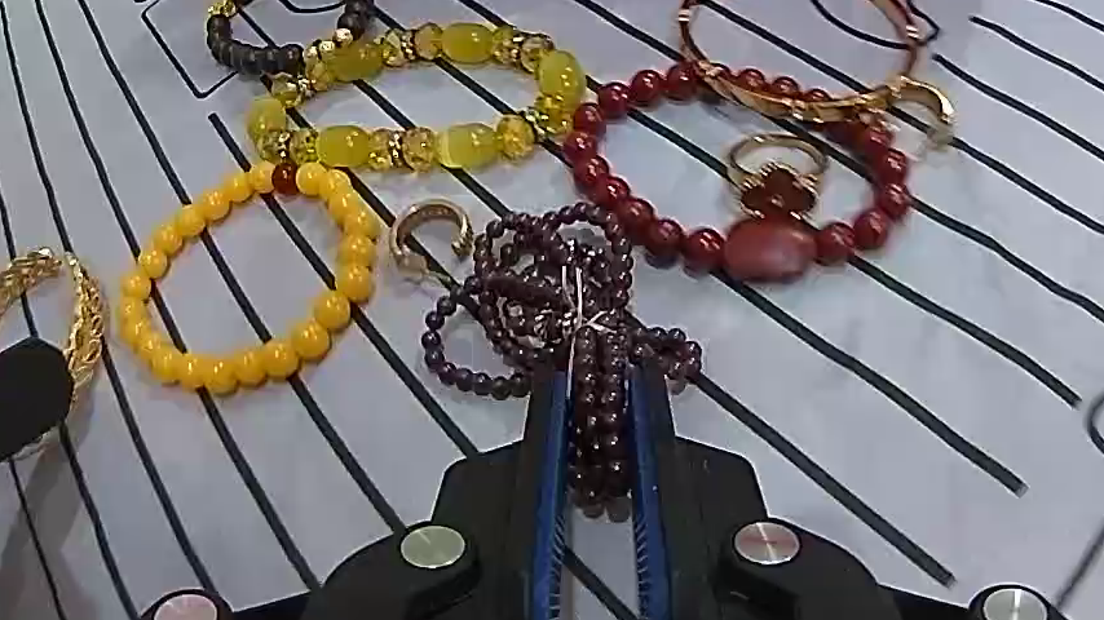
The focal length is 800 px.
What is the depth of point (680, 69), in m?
0.176
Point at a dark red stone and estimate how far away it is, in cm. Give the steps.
Location: (764, 249)
Endpoints: (724, 249), (816, 249)
Size in the image = 816 − 724 = 92 px
Actual size ≈ 1.7 cm
Depth = focal length × actual size / size in the image = 800 × 1.7 / 92 = 14.8 cm
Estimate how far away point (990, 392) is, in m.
0.121
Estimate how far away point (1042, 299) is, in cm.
13.0
